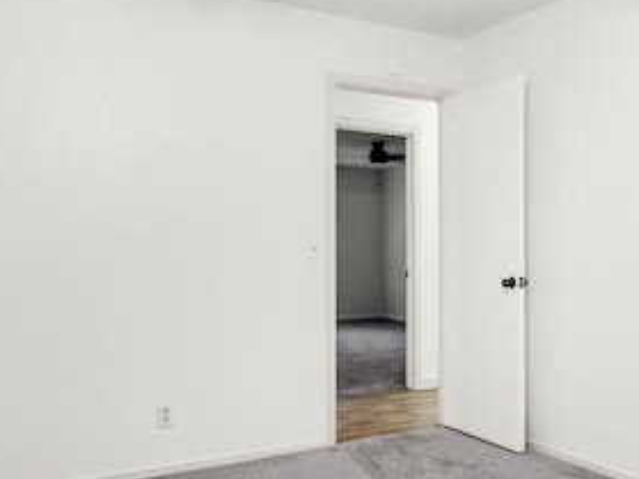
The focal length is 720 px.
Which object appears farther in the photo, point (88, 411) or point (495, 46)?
point (495, 46)

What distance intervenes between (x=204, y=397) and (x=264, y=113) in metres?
1.62

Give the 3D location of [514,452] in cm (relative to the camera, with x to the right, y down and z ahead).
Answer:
(114, 125, 399)

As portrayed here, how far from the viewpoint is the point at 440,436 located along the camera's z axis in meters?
4.43

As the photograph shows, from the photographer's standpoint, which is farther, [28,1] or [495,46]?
[495,46]

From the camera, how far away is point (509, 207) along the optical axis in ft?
13.6

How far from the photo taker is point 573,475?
3.49m

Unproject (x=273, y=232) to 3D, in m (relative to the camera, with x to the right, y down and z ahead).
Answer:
(-0.23, -0.03, 4.25)

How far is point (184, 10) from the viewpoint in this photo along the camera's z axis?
4122mm

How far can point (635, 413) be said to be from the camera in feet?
10.9

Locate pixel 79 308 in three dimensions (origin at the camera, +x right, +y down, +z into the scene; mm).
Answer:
(-1146, 353, 3831)

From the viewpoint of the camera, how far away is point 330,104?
442cm

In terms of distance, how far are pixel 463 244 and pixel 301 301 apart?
1.15 meters

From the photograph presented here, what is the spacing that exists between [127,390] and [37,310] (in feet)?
1.90

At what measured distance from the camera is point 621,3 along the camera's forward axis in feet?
11.6

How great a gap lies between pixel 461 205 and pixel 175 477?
236cm

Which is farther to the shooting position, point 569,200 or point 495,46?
point 495,46

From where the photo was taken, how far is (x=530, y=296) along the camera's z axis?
13.5 ft

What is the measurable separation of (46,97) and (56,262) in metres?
0.79

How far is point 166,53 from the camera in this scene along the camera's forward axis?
13.4ft

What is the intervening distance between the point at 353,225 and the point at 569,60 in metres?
8.18
